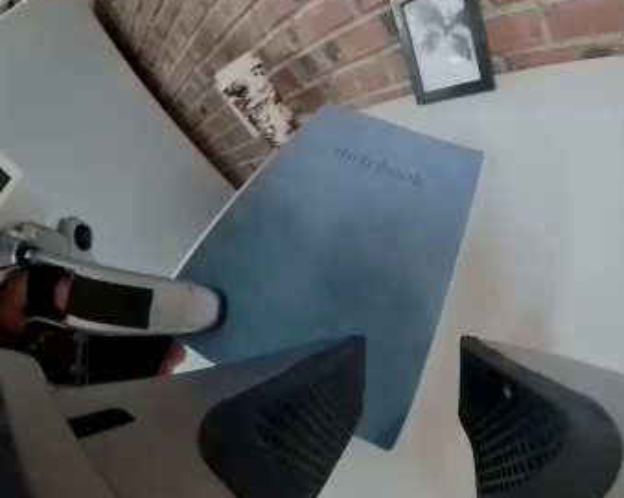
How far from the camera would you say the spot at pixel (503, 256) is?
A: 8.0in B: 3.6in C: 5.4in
C: 5.4in
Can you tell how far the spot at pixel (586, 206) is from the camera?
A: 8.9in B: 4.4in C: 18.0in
B: 4.4in
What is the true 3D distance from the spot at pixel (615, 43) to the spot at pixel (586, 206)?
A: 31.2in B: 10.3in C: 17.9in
B: 10.3in
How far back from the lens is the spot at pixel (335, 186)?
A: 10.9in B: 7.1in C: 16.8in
B: 7.1in
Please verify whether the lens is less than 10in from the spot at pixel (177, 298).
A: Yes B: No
A: Yes
